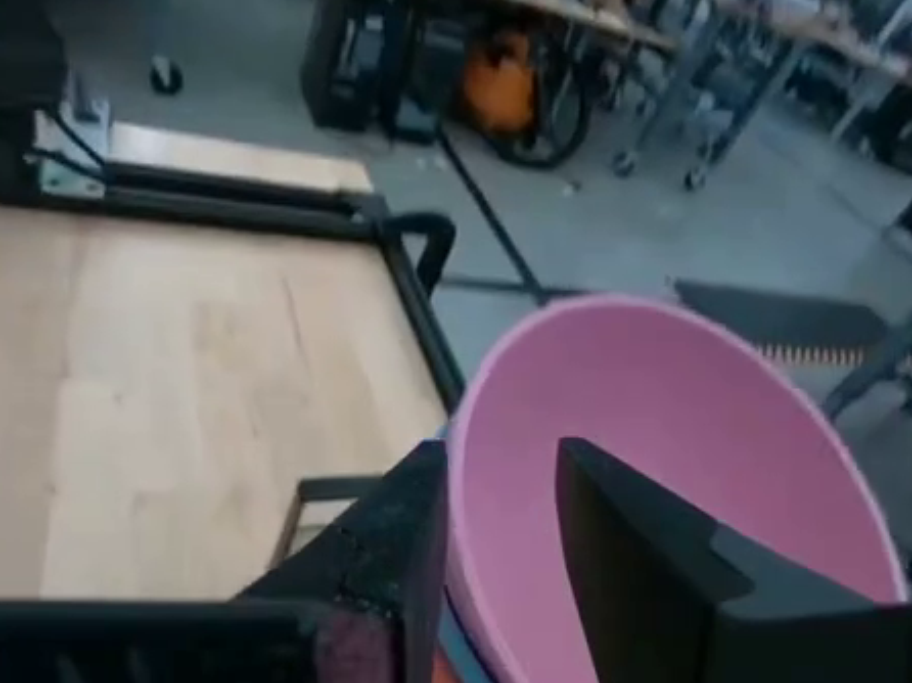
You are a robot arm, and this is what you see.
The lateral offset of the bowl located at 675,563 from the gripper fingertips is 1.3 centimeters to the right.
